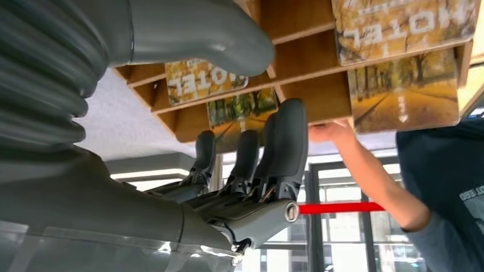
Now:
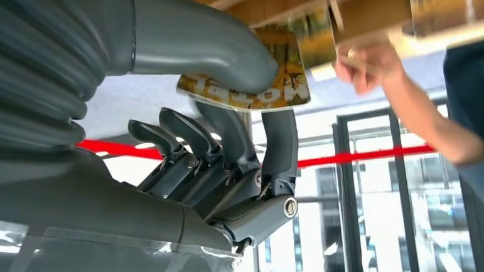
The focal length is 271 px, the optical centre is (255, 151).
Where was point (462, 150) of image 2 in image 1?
[409, 216]
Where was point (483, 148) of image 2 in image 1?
[426, 217]
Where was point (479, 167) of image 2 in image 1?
[421, 233]
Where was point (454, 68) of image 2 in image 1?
[404, 139]
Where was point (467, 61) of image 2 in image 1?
[415, 135]
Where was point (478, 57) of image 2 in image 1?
[423, 133]
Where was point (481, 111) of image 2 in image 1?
[425, 181]
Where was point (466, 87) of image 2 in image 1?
[413, 157]
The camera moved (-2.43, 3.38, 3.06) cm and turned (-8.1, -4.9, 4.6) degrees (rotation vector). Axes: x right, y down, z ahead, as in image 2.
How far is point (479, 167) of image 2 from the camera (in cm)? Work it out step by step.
Same point in image 1: (421, 233)
Lens distortion: small
Corrected for the turn = (421, 233) rotated by (8.1, 4.9, -4.6) degrees = (454, 181)
Disparity in x = 454 - 479 = -25 px
Pixels from centre = 454 - 255 = 199 px
Depth = (focal length * move right - pixels from centre * move ahead) / disparity = (271 * (-2.43) - 199 * 3.06) / (-25) = (-658.53 - 608.94) / (-25) = -1267.47 / (-25) = 50.7 cm
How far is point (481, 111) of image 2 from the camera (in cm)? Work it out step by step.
Same point in image 1: (425, 181)
Lens distortion: small
Corrected for the turn = (425, 181) rotated by (8.1, 4.9, -4.6) degrees = (459, 128)
Disparity in x = 459 - 481 = -22 px
Pixels from centre = 459 - 255 = 204 px
Depth = (focal length * move right - pixels from centre * move ahead) / disparity = (271 * (-2.43) - 204 * 3.06) / (-22) = (-658.53 - 624.24) / (-22) = -1282.77 / (-22) = 58.3 cm
